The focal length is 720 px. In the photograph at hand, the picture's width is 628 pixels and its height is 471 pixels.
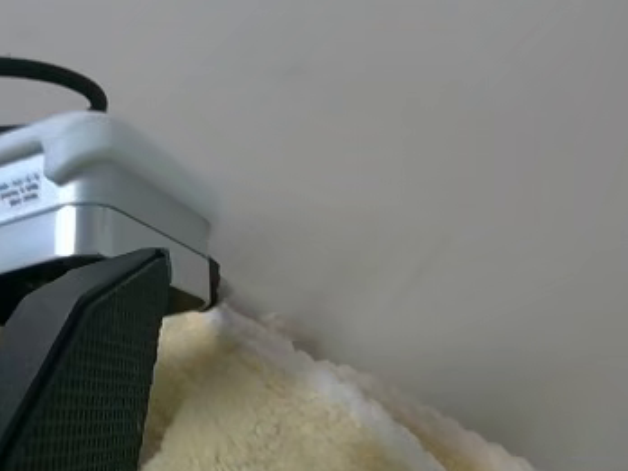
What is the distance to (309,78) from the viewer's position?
1.173ft

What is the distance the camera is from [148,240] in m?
0.134

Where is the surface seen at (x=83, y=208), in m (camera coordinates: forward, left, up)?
(0.124, 0.040, 0.005)

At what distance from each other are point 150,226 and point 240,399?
7.1 cm

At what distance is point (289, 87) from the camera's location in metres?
0.353

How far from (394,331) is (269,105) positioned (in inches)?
5.66

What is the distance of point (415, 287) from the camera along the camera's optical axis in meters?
0.265

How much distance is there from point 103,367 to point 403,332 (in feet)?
0.588

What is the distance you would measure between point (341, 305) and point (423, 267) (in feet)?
0.118

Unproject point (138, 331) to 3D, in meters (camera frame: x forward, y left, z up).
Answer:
(0.093, 0.022, -0.012)

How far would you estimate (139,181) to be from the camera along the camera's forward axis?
5.36 inches

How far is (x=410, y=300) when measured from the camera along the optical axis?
0.261m

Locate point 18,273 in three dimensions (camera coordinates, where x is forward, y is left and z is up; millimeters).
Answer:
(124, 51, -6)

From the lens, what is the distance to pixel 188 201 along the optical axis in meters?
0.149

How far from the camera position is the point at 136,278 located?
92 millimetres

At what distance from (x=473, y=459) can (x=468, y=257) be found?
0.100 metres

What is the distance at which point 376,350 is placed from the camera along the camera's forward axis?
0.242 meters
